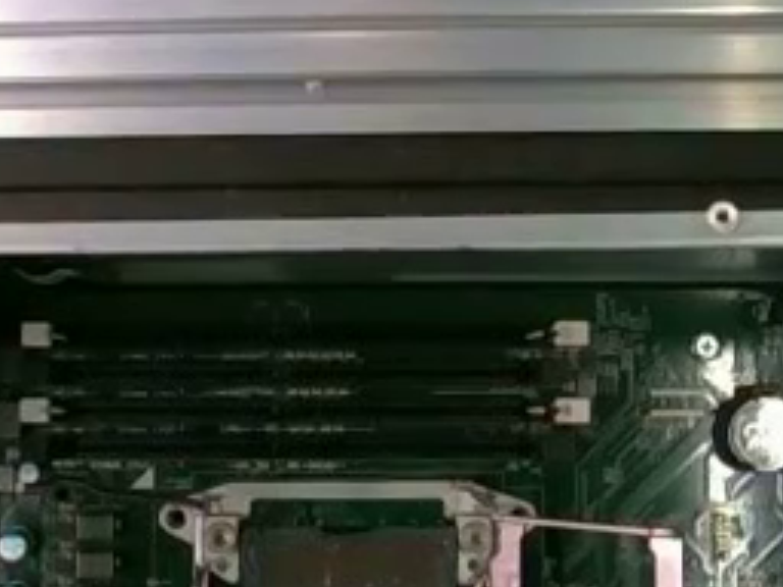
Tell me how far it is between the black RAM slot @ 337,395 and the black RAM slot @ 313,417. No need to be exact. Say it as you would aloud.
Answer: One centimetre
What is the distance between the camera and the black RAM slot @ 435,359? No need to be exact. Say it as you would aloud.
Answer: Thirty-four centimetres
